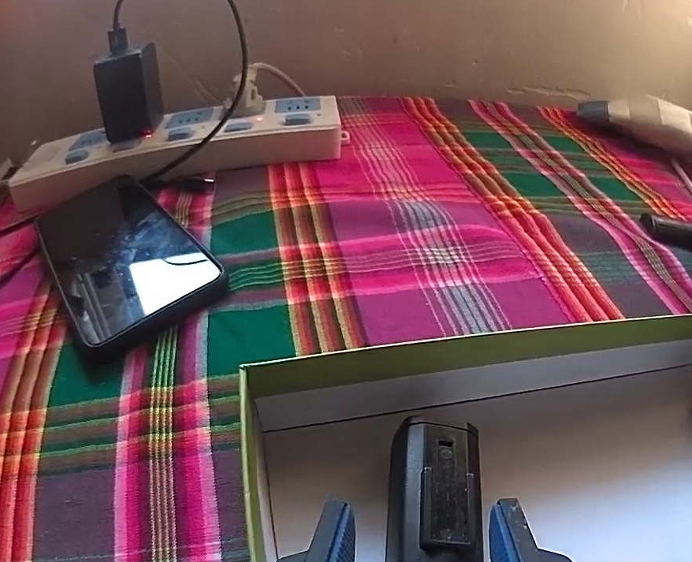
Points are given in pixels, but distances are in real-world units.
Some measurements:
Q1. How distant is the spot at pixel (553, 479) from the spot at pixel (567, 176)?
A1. 10.3 inches

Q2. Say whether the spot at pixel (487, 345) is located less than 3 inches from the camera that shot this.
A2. No

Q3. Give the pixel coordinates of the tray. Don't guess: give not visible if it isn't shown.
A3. (500, 360)

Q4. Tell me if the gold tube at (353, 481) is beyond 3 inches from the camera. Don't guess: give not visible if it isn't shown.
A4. not visible

